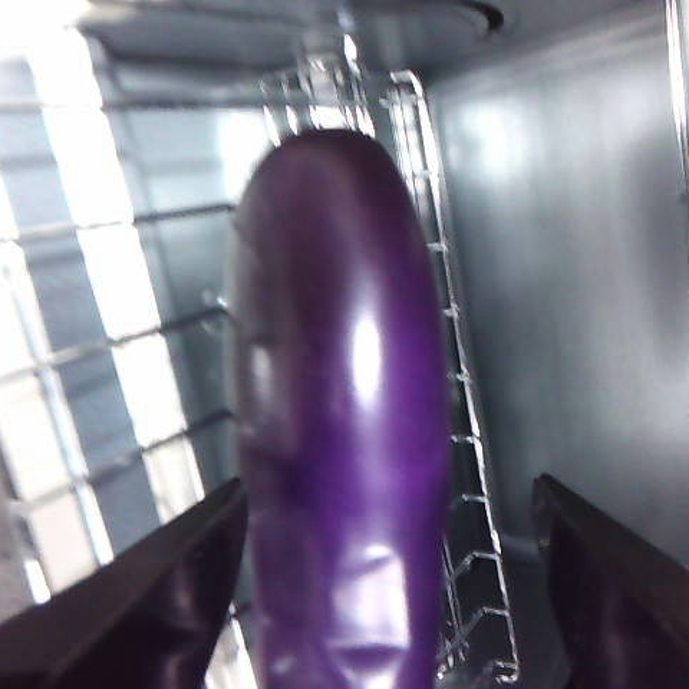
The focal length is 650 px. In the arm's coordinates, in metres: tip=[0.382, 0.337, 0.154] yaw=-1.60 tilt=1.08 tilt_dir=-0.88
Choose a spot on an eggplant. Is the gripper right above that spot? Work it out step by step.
Eggplant: pixel (340, 415)
Spot straight below the gripper: (394, 497)
Offset right in the picture ≈ -0.018 m
Offset up in the picture ≈ 0.012 m
Picture right, in the arm's axes = (cos(yaw), sin(yaw)) = (cos(-1.60), sin(-1.60)) = (-0.029, -1.000)
Picture up, in the arm's axes = (-sin(yaw), cos(yaw)) = (1.000, -0.029)
Move = offset right · picture right + offset up · picture up = -0.018 · (-0.029, -1.000) + 0.012 · (1.000, -0.029) = (0.013, 0.018) m
Target = tip + move = (0.382, 0.337) + (0.013, 0.018) = (0.395, 0.355) m
Length of the move = √(0.013² + 0.018²) = 0.022 m
Lined up (within 0.02 m)? 0.022 ≥ 0.02, so no
